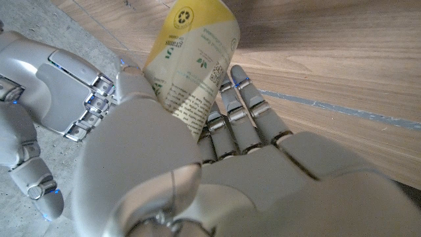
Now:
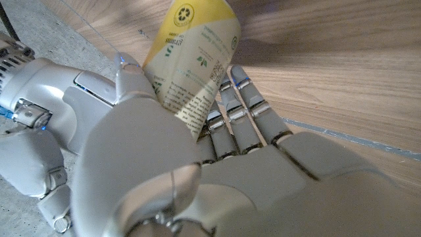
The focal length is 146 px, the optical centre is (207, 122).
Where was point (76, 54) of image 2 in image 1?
[61, 33]
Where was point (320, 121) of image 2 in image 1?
[309, 93]
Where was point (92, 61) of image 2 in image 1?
[79, 41]
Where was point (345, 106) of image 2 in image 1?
[332, 74]
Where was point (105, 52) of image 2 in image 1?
[92, 32]
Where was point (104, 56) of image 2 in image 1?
[91, 36]
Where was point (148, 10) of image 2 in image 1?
out of view
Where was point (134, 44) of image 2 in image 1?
[121, 19]
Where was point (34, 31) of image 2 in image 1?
[11, 6]
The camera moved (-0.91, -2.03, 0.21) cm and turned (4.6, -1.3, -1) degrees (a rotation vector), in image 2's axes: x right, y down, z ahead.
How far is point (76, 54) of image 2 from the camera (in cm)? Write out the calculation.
Match in image 1: (61, 33)
Lens distortion: small, but non-square pixels can throw off triangulation
Depth ≈ 57.3 cm
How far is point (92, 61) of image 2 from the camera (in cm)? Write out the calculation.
Match in image 1: (79, 41)
Lens distortion: small, but non-square pixels can throw off triangulation
Depth ≈ 61.3 cm
